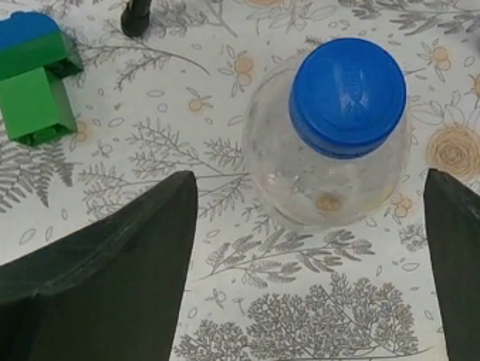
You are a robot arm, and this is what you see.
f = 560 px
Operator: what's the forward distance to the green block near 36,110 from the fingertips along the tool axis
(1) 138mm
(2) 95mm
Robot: (1) 138mm
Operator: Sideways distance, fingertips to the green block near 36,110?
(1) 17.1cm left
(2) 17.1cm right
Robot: (1) 17.1cm left
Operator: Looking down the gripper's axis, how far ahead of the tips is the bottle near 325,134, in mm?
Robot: 7mm
